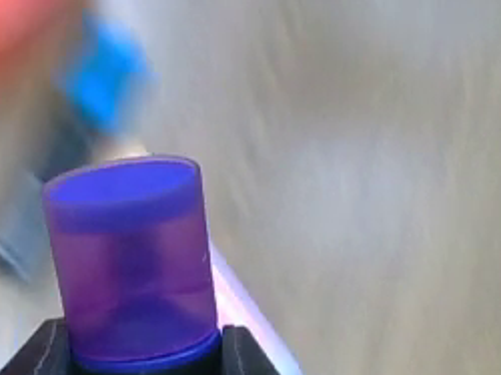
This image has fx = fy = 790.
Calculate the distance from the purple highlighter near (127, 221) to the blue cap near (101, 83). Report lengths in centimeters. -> 20.2 centimeters
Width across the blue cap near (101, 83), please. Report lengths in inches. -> 1.0 inches
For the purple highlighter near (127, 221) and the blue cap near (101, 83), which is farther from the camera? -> the blue cap
